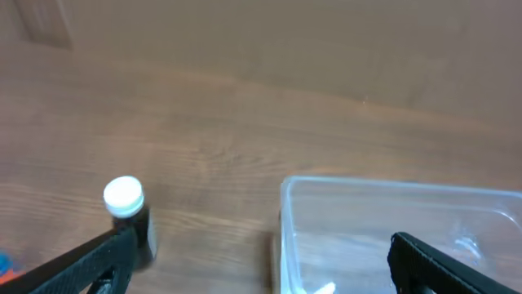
Are my finger tips less than 6 inches off from the container at <345, 212>?
No

